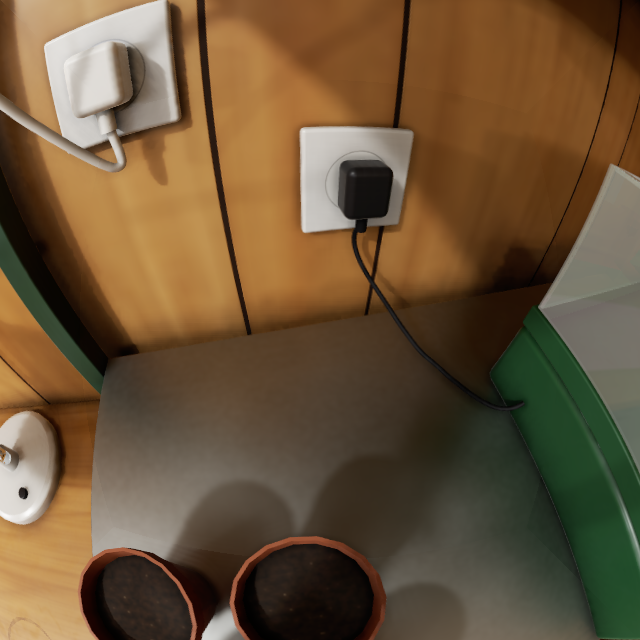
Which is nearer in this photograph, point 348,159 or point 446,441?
point 348,159

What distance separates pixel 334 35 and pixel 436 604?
0.377 m

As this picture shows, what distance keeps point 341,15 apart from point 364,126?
84 millimetres

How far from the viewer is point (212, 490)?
191mm

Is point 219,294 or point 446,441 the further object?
point 219,294

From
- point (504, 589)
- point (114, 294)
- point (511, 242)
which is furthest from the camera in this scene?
point (511, 242)

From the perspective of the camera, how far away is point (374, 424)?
0.231 m

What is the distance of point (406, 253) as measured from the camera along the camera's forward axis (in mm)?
285

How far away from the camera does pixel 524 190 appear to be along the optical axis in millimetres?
253

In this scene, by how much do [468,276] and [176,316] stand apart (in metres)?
0.325

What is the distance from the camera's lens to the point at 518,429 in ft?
0.726

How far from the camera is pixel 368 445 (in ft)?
0.719

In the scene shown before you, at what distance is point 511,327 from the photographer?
303mm

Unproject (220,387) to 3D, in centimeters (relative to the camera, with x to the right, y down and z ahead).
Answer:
(-8.6, 5.8, 25.0)

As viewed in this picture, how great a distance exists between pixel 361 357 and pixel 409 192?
0.152 meters

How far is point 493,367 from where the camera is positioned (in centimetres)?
25.0

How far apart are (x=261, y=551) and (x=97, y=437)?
0.194m

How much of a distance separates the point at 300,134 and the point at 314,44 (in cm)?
6.4

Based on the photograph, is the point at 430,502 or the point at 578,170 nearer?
the point at 430,502

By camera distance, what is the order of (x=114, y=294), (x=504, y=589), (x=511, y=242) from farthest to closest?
(x=511, y=242) → (x=114, y=294) → (x=504, y=589)

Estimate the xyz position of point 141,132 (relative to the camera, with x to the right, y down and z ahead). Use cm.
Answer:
(-11.6, -12.2, 14.9)

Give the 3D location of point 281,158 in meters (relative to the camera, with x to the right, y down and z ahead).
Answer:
(-0.027, -0.113, 0.192)

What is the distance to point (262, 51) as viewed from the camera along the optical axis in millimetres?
133
